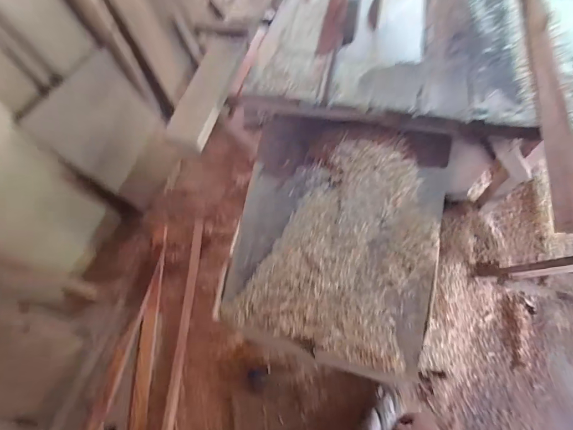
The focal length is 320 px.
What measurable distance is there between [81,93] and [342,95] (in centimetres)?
119.2

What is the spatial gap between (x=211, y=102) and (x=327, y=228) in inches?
25.39

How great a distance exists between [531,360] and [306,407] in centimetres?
93.2

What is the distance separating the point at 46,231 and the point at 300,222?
4.050 feet

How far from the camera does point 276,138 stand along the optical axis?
1.12m

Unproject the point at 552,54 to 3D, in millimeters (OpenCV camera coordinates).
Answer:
(717, -432, 873)

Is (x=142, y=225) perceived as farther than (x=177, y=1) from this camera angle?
No

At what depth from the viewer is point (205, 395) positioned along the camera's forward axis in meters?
1.37

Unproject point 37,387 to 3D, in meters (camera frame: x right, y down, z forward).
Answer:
(-1.002, 0.695, 1.306)

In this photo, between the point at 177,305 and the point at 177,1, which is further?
the point at 177,1

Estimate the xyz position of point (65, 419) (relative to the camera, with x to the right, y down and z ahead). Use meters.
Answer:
(-0.876, 0.810, 1.287)

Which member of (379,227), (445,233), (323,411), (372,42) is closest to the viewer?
(379,227)

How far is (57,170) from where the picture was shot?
4.833 ft

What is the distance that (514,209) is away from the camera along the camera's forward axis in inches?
63.11

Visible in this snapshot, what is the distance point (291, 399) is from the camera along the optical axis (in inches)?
51.45

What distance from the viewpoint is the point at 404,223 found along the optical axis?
0.99m

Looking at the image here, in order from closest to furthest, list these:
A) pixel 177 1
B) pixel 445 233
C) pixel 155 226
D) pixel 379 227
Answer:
pixel 379 227
pixel 445 233
pixel 155 226
pixel 177 1

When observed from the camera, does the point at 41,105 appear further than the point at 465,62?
Yes

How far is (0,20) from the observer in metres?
1.16

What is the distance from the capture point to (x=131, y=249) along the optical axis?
66.13 inches

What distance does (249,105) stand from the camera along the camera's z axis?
1057mm

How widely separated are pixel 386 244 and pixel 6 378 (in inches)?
60.37

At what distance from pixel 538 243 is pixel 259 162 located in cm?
141.4
